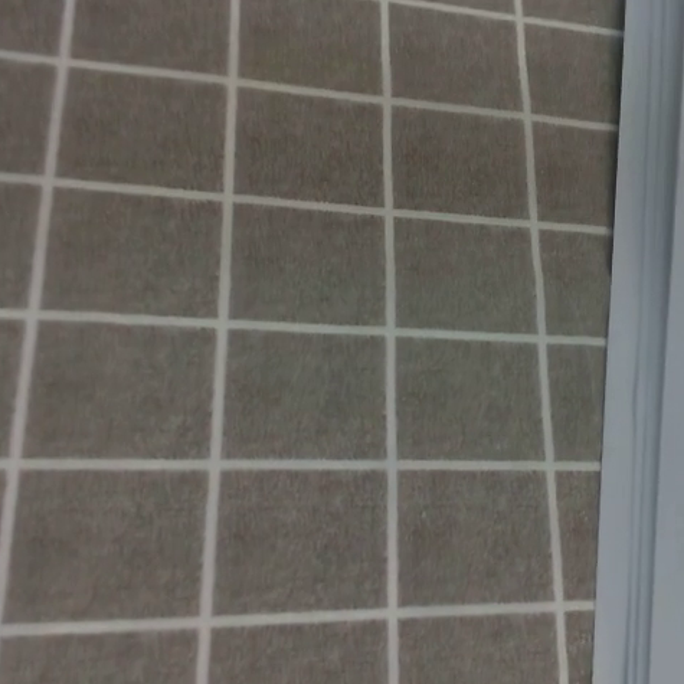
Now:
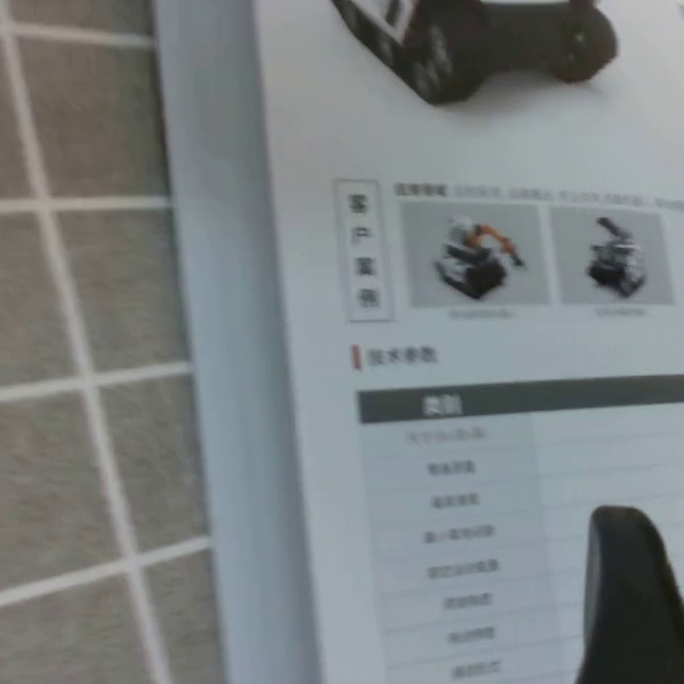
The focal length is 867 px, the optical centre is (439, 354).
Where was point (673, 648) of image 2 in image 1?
on the gripper
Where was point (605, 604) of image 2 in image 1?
on the gripper
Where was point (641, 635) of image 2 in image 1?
on the gripper
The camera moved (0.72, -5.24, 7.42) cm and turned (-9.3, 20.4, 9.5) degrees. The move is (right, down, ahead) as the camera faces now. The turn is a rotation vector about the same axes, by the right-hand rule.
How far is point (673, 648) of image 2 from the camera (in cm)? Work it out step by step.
Match in image 1: it moves with the camera, so can't triangulate
Depth ≈ 7.8 cm
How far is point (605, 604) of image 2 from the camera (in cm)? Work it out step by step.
Match in image 1: it moves with the camera, so can't triangulate
Depth ≈ 8.6 cm
